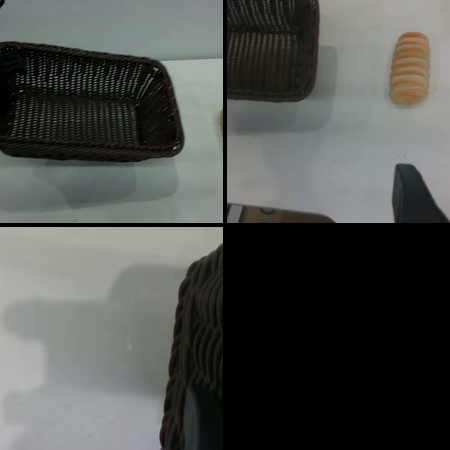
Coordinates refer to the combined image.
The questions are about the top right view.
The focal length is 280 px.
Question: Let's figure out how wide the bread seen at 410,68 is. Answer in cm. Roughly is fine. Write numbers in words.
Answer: Six centimetres

